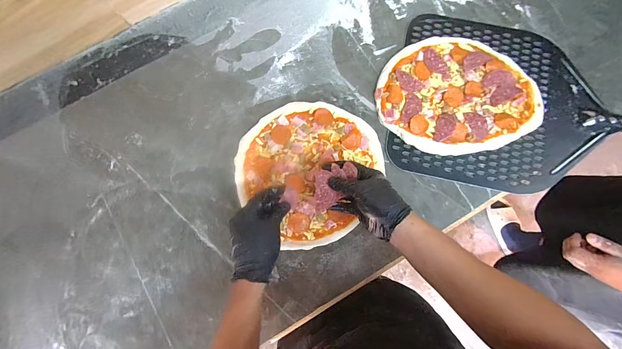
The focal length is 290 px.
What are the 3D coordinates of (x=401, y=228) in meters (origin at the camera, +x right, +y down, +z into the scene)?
(0.125, 0.076, 0.398)

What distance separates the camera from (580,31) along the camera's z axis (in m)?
0.595

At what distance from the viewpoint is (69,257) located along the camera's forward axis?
544 mm

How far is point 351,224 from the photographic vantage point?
0.533m

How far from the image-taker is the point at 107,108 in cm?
59.6

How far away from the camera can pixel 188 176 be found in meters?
0.566

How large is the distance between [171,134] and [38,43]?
33.4 cm

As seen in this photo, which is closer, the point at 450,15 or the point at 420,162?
the point at 420,162

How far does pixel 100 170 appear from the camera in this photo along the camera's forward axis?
572mm

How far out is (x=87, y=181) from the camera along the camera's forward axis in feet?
1.873

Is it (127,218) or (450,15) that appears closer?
(127,218)

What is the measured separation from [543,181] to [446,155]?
0.189 metres

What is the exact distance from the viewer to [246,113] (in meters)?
0.588

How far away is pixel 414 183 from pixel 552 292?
0.563 meters

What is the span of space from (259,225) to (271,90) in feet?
0.994

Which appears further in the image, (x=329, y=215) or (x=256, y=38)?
(x=256, y=38)

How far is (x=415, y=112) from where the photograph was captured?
0.565 meters

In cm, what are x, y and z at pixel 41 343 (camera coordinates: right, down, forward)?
(-47.8, 30.0, 51.0)

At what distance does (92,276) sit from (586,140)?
98.1 centimetres

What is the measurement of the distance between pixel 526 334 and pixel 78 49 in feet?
3.066

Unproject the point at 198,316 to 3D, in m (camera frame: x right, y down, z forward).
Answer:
(-0.202, 0.255, 0.514)
